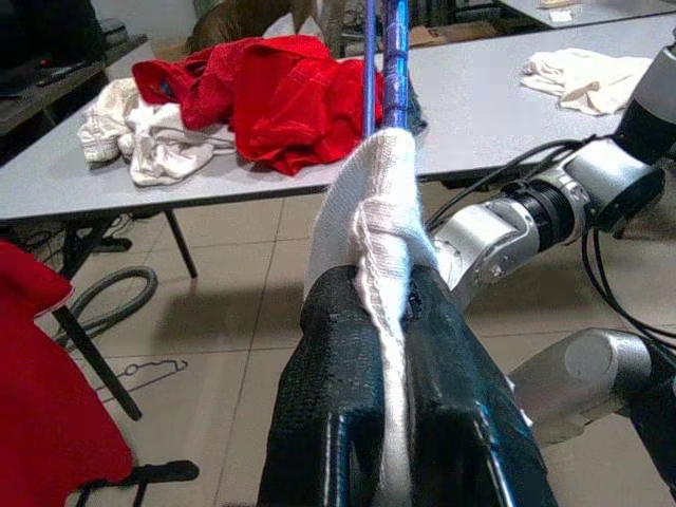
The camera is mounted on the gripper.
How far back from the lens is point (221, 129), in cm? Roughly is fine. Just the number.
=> 80
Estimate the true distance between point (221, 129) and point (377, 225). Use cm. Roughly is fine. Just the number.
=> 80
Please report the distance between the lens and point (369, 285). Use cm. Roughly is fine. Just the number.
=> 7
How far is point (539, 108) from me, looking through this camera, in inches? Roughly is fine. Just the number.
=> 32
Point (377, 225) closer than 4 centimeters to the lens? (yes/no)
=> no
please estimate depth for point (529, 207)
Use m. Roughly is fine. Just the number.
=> 0.34
